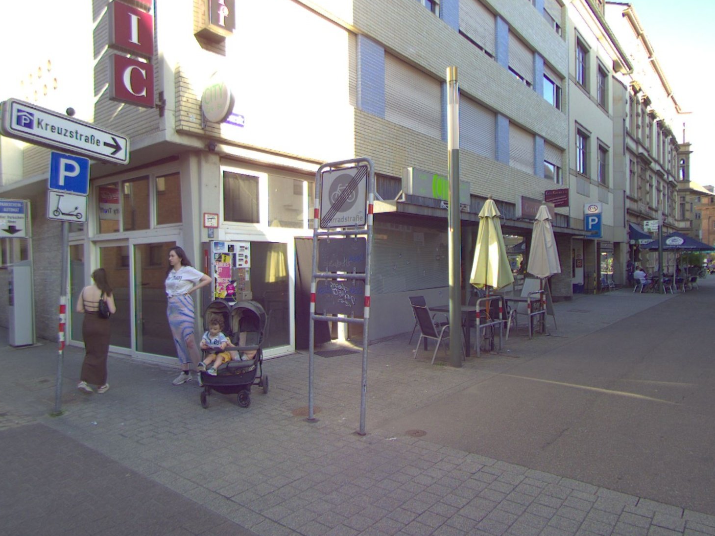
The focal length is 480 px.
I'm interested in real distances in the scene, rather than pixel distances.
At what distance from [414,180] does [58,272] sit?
725 cm

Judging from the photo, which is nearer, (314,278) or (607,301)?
(314,278)

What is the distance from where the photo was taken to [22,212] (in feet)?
31.4

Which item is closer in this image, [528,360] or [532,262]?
[528,360]

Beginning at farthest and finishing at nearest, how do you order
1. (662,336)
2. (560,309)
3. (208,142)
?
(560,309), (662,336), (208,142)

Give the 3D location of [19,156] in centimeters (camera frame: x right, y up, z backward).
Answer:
(-704, 224, -970)

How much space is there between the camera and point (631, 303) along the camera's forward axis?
1719 cm

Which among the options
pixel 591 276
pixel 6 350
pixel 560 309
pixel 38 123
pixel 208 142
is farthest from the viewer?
pixel 591 276

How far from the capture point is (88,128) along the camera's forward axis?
5.53 meters

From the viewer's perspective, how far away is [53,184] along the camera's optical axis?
17.1 feet

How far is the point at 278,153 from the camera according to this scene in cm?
773

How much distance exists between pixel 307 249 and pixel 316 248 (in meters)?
0.09

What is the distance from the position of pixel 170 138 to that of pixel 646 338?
30.3 ft

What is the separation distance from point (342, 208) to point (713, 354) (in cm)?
728

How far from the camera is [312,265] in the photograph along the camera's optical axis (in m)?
5.02

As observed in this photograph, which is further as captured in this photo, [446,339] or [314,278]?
[446,339]

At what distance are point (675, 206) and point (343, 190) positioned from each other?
55.9 meters

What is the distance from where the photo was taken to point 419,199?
11.2 metres

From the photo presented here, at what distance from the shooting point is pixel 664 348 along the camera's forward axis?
8.70 meters

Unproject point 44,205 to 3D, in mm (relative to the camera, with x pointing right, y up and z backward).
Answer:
(-3428, 657, -5106)

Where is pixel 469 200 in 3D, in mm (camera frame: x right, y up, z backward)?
(3027, 1757, -13259)

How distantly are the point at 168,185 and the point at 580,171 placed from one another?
2000 centimetres

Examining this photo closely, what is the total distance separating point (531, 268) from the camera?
10.8 metres
